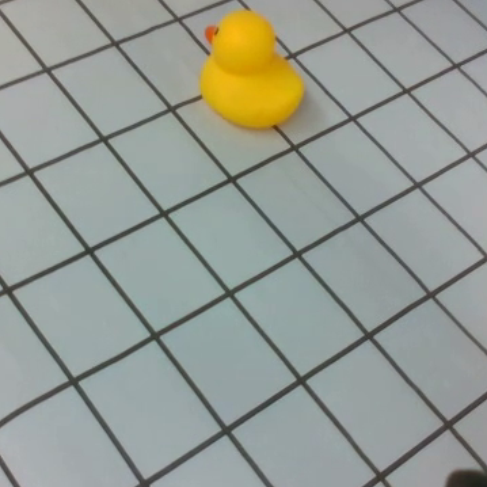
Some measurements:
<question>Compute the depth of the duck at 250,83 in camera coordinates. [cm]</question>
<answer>Roughly 37.9 cm.</answer>
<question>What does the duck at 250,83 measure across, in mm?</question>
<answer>Roughly 39 mm.</answer>
